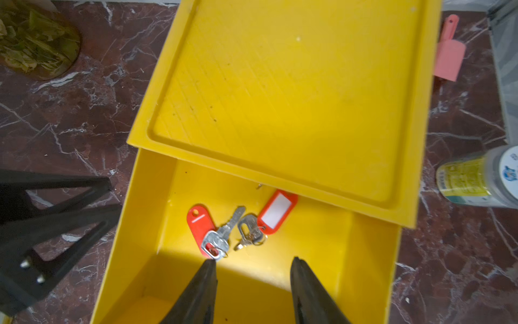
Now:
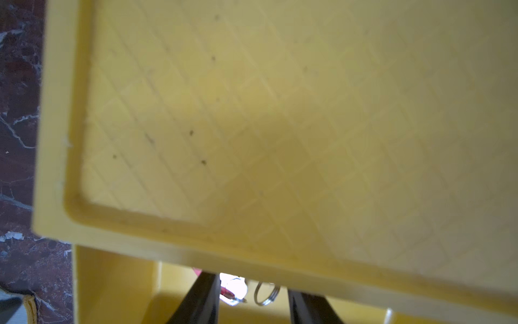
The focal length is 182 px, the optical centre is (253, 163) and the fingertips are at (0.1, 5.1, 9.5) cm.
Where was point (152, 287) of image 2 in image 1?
[155, 244]
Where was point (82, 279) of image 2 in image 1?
[134, 187]
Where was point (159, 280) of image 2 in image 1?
[162, 238]
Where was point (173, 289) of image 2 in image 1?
[171, 248]
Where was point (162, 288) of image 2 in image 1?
[162, 247]
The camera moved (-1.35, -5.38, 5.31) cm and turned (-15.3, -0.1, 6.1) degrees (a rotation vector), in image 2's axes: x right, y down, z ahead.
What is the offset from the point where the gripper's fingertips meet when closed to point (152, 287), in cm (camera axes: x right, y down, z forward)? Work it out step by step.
Match in image 1: (155, 244)
Lens distortion: small
Without the rotation = (155, 244) rotated by (15.3, 0.1, -6.1) degrees = (169, 200)
Shift in y = 200 - 287 = -87 px
Pixels from centre = 200 - 163 = 37 px
Depth = (focal length * move down - pixels from centre * move ahead) / shift = (182 * (-5.38) - 37 * 5.31) / (-87) = (-979.16 - 196.47) / (-87) = -1175.63 / (-87) = 13.5 cm
Right of the camera: about -7.4 cm
Down from the camera: about 8.6 cm
Offset = (right, down, depth) - fingertips = (-7.4, 8.6, 13.5) - (0.1, 5.1, 9.5) = (-7.5, 3.5, 4.0) cm
Between the fingers? no
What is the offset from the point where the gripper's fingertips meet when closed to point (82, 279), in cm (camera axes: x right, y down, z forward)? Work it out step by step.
Match in image 1: (134, 187)
Lens distortion: small
Without the rotation = (134, 187) rotated by (15.3, 0.1, -6.1) degrees = (136, 151)
Shift in y = 151 - 279 = -128 px
Pixels from centre = 151 - 163 = -12 px
Depth = (focal length * move down - pixels from centre * move ahead) / shift = (182 * (-5.38) - (-12) * 5.31) / (-128) = (-979.16 - (-63.72)) / (-128) = -915.44 / (-128) = 7.2 cm
Right of the camera: about -6.7 cm
Down from the camera: about 4.3 cm
Offset = (right, down, depth) - fingertips = (-6.7, 4.3, 7.2) - (0.1, 5.1, 9.5) = (-6.8, -0.8, -2.3) cm
Between the fingers? no
